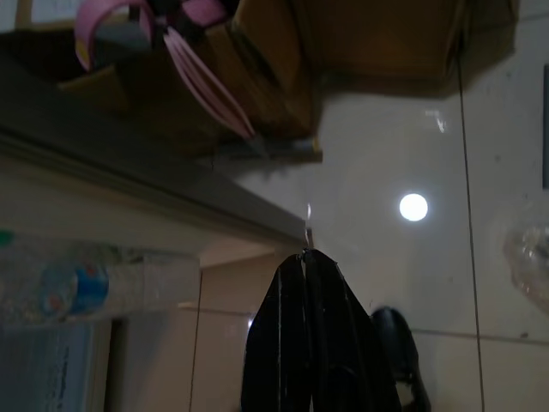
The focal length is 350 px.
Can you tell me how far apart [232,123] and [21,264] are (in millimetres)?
410

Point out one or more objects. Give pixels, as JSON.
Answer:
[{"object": "water bottle", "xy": [95, 280]}]

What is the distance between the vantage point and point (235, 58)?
0.52 metres

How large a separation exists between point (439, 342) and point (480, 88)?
488 mm

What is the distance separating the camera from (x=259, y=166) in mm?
819

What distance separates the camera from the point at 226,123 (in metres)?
0.62

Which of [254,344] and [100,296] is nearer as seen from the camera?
[254,344]

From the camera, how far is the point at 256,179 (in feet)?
2.67

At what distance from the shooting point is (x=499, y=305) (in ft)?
1.89

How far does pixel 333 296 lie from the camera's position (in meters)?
0.08

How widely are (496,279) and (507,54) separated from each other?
43.5cm

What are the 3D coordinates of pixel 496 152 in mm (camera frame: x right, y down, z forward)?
(406, -89, 631)

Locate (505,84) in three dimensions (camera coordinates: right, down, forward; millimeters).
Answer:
(444, -224, 662)

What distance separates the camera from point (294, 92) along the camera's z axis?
693mm

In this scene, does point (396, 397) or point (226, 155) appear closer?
point (396, 397)

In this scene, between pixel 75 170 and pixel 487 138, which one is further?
pixel 487 138

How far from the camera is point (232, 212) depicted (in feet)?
1.39

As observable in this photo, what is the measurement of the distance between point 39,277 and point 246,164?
577 millimetres
